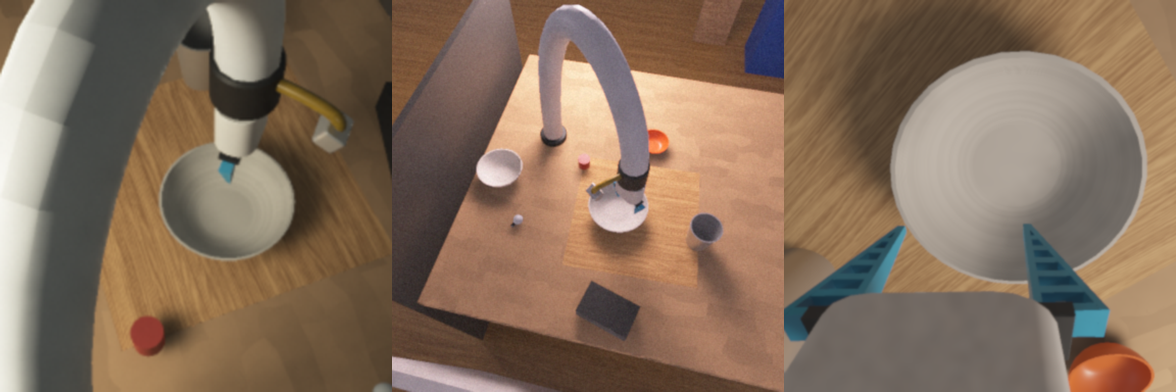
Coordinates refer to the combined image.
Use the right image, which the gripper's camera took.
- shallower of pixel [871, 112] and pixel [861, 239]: Pixel [871, 112].
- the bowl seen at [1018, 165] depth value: 231 millimeters.
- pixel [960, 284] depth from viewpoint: 305 millimeters.
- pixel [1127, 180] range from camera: 196 millimeters.
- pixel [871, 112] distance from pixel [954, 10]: 94 millimeters.
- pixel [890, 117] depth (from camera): 226 millimeters.
